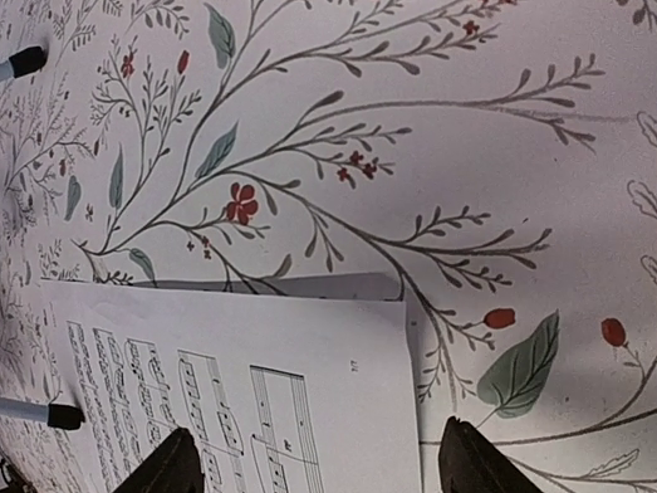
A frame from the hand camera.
> Which is closer: the spot at (604, 310), the spot at (194, 272)?
the spot at (604, 310)
> Depth reading at the spot at (290, 491) (cm)?
15.6cm
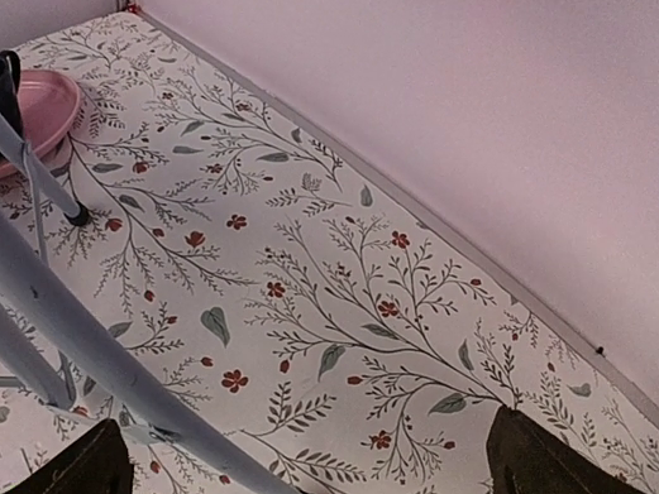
> Which is closer: the spot at (463, 416), the spot at (420, 233)?
the spot at (463, 416)
> Depth reading at the spot at (224, 163) (cm)?
40.8cm
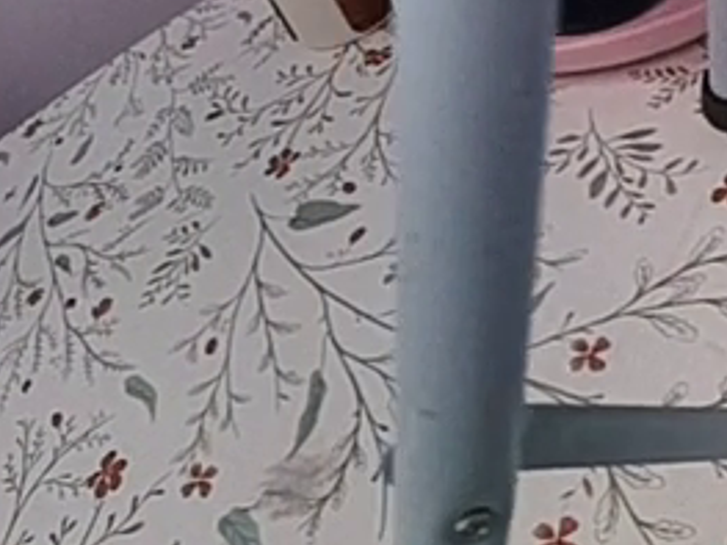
> Which is closer: the spot at (529, 26), the spot at (714, 236)?
the spot at (529, 26)
> Depth reading at the spot at (161, 341) (cm)?
38.3cm
